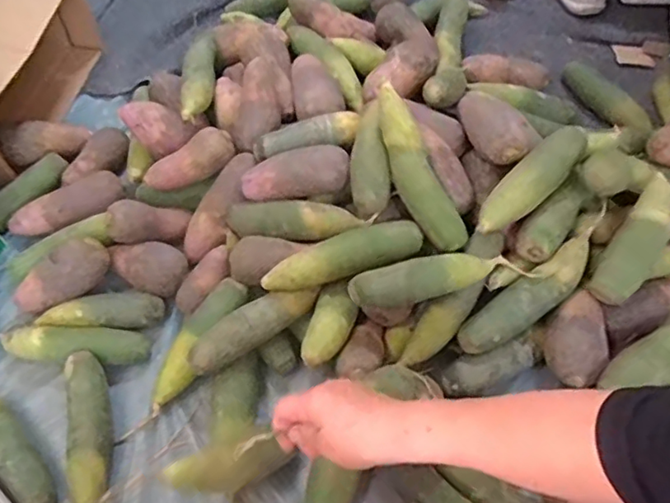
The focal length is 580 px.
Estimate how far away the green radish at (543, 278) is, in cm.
75.9
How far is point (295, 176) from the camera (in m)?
0.776
